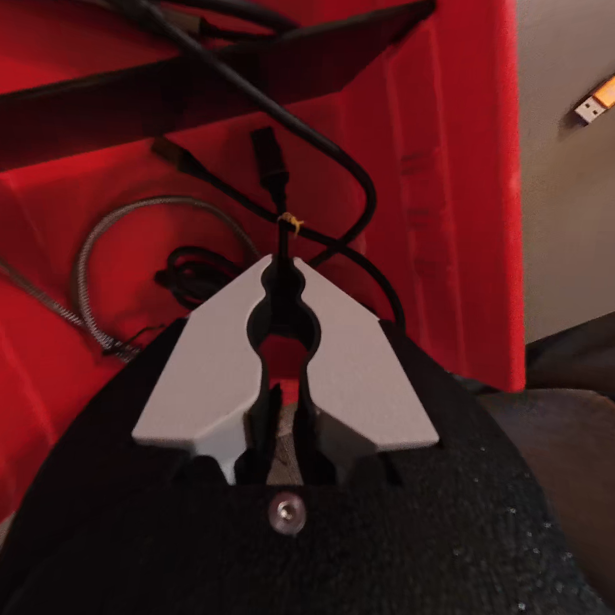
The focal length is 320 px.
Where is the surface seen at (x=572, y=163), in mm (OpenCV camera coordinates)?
(169, -93, 216)

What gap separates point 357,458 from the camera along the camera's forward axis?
6.3 cm

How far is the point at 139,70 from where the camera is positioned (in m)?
0.088

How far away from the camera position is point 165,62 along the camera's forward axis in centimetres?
8.8

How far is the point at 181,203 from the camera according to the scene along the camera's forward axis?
168 millimetres

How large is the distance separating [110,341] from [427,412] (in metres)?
0.183

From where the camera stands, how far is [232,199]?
180 millimetres

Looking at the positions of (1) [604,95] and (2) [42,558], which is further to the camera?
(1) [604,95]

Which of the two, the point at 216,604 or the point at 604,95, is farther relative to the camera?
the point at 604,95

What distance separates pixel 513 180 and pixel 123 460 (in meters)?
0.126

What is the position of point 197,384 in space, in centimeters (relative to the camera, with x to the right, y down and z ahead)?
(-2.6, 1.8, 7.4)

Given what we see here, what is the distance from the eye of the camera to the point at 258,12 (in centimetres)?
8.4

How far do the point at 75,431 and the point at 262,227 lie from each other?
0.481 ft

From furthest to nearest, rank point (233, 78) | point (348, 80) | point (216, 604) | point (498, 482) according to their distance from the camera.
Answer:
1. point (348, 80)
2. point (233, 78)
3. point (498, 482)
4. point (216, 604)

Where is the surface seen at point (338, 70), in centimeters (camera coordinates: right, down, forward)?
(1.3, -10.2, 13.4)

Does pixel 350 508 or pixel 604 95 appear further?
pixel 604 95

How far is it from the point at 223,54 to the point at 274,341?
15.0 cm

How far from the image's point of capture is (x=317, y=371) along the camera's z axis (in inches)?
3.17

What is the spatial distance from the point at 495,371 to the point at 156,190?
0.186 m

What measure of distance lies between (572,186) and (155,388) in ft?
0.898

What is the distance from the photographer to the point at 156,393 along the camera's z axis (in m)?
0.072

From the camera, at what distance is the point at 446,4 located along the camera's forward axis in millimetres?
99

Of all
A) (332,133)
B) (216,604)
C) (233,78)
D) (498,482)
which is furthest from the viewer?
(332,133)
